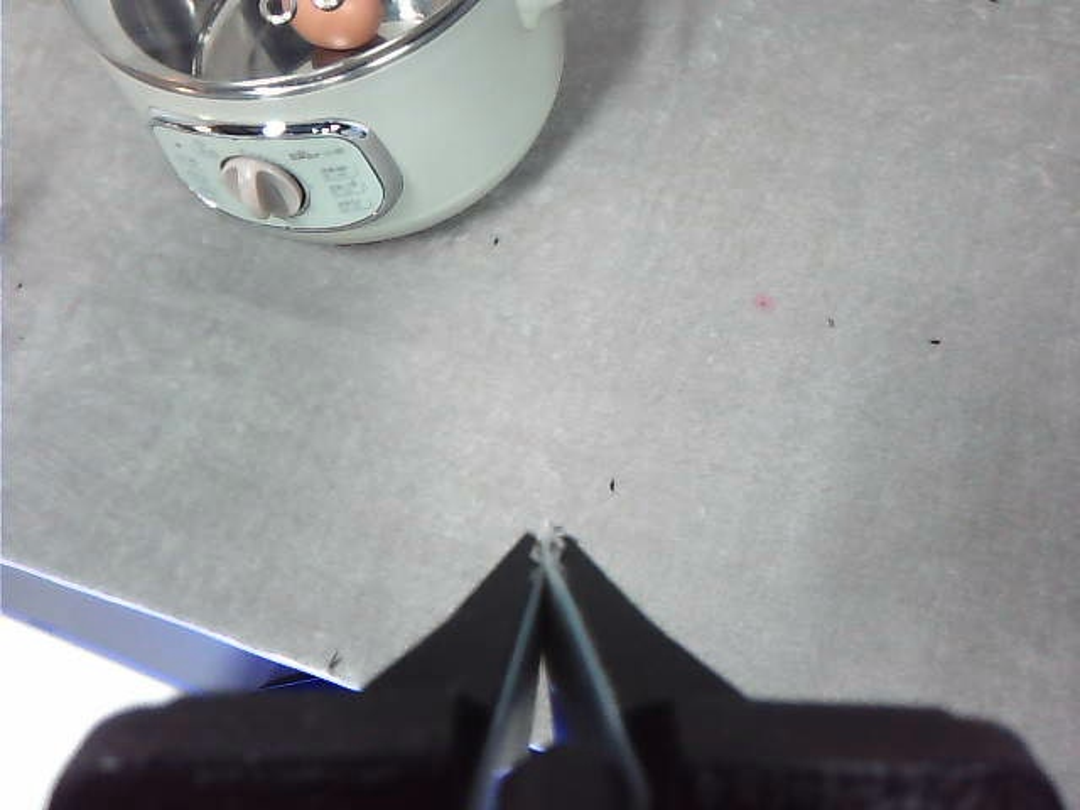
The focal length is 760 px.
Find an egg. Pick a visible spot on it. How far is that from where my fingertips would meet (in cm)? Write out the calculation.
Where the fingertips would meet: pixel (552, 549), depth ≈ 13.4 cm
Egg: pixel (350, 26), depth ≈ 44.5 cm
Ahead = object depth - fingertip depth = 44.5 - 13.4 = 31.1 cm
Right of the fingertips ≈ -11.8 cm
Down from the fingertips ≈ -24.5 cm
Distance = sqrt(ahead^2 + right^2 + down^2) = sqrt(31.1^2 + (-11.8)^2 + (-24.5)^2) = 41.3 cm
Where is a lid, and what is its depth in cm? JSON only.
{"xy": [186, 46], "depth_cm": 42.8}
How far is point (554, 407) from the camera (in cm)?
41.2
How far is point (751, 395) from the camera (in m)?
0.402
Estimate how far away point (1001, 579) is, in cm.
35.7
